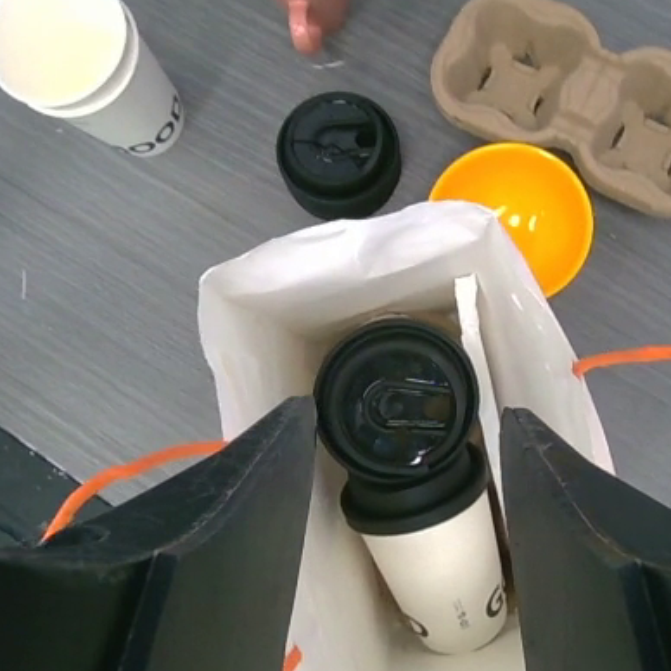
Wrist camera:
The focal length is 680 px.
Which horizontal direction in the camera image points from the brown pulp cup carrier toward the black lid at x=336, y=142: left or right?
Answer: left
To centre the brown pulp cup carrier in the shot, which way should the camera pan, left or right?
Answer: right
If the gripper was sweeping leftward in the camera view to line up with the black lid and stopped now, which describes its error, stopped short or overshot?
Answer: stopped short
